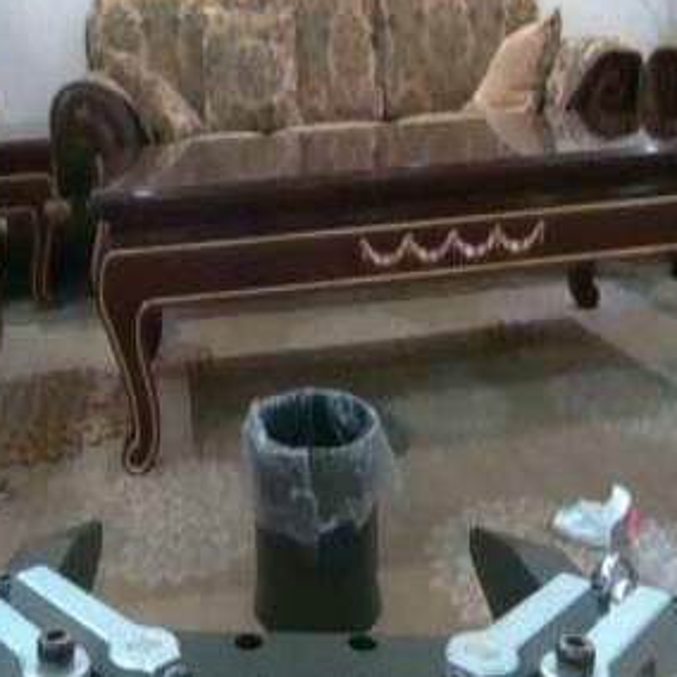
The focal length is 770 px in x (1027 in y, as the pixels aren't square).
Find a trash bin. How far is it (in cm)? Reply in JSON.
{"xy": [311, 561], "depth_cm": 123.2}
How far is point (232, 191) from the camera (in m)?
1.726
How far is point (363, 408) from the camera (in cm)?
135.4
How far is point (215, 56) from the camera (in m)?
3.254
